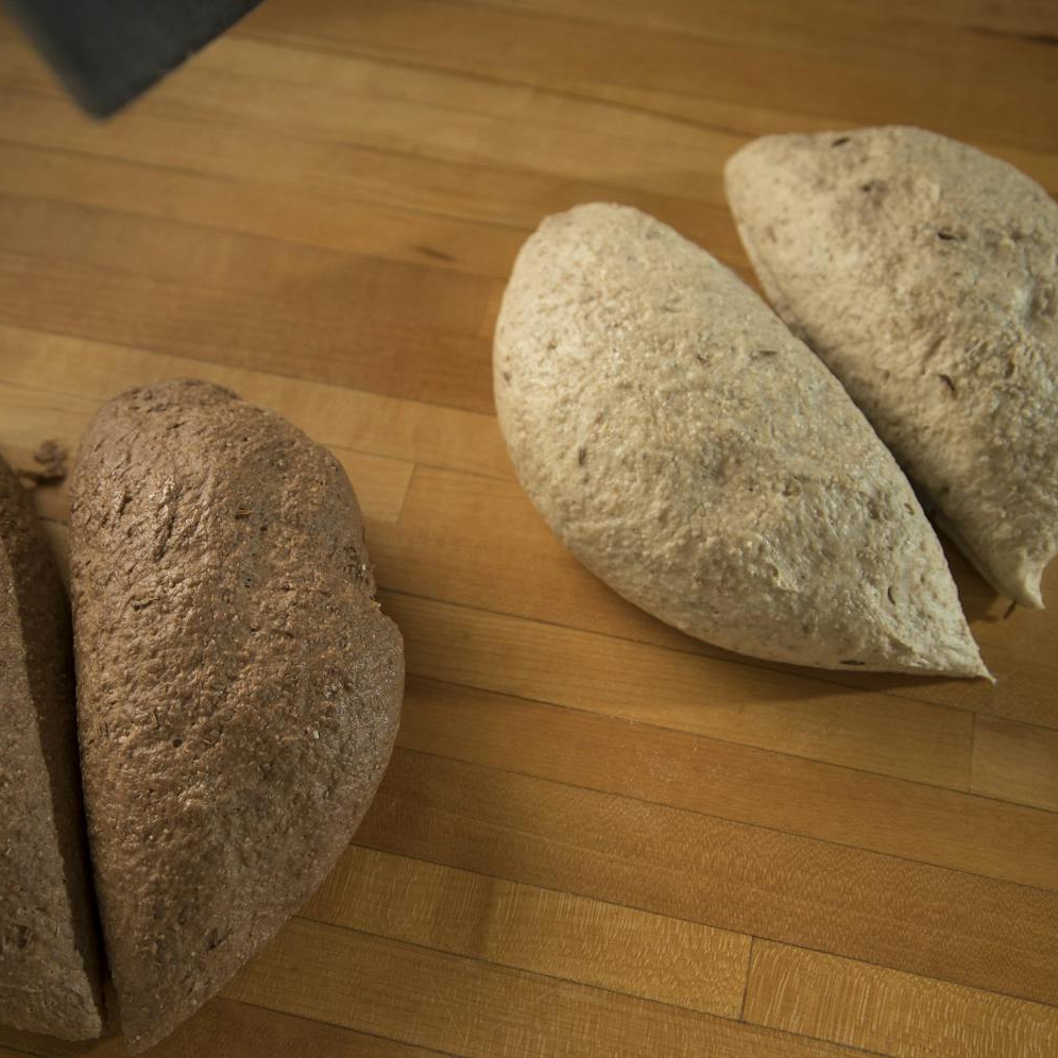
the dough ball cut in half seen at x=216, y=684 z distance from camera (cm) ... 69.7
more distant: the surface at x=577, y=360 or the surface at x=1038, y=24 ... surface at x=1038, y=24
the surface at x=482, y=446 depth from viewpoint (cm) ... 85.5
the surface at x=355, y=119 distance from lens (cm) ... 96.0
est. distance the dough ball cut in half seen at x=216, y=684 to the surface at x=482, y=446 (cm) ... 20.5
